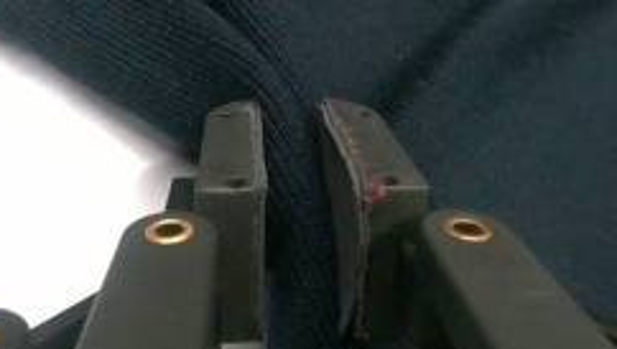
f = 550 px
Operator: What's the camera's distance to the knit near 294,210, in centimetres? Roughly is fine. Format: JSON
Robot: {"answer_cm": 11}
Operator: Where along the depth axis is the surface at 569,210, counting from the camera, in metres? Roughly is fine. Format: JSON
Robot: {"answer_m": 0.17}
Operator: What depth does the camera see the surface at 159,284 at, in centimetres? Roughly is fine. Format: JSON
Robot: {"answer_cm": 7}
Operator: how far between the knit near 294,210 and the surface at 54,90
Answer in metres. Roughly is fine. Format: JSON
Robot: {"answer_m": 0.08}
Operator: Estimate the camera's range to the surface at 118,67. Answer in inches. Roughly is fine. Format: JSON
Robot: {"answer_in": 5}
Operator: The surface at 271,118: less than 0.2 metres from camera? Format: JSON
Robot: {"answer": true}
